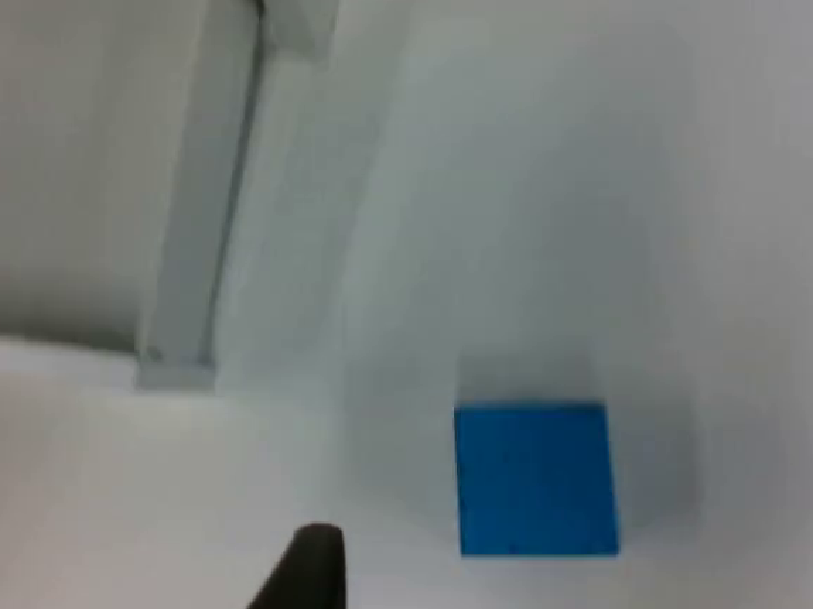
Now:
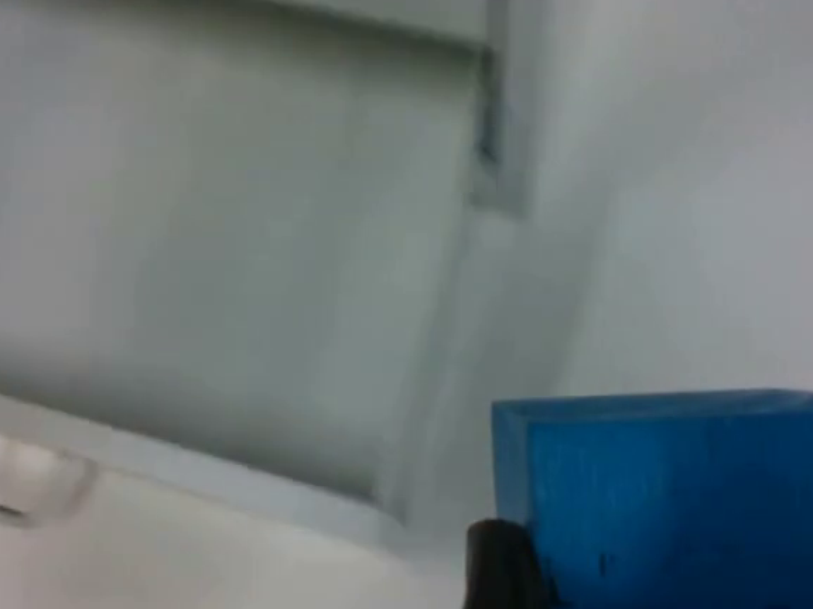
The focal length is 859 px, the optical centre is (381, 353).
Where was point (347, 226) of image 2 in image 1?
[121, 53]
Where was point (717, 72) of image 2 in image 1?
out of view
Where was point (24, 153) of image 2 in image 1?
out of view
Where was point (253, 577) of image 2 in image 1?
[72, 426]
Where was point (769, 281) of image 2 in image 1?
[561, 50]
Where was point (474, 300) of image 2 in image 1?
[261, 116]
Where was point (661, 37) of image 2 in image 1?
out of view
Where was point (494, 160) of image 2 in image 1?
out of view
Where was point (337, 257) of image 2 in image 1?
[115, 90]
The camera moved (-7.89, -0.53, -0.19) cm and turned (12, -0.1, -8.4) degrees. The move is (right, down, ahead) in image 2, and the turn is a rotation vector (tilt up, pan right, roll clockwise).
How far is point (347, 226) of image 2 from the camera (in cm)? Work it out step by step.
In image 1: (121, 53)
Lens distortion: small
With the camera's turn undone = (121, 53) rotated by (-12, 0.1, 8.4) degrees = (168, 211)
Shift in x = 168 - 347 = -179 px
Pixels from centre = 168 - 381 = -213 px
Depth = (focal length × move right - pixels from centre × move ahead) / shift = (859 × (-7.89) - (-213) × (-0.19)) / (-179) = (-6777.51 - 40.47) / (-179) = -6817.98 / (-179) = 38.1 cm
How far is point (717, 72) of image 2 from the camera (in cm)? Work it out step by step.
In image 1: out of view, so can't triangulate
Estimated depth ≈ 40.8 cm
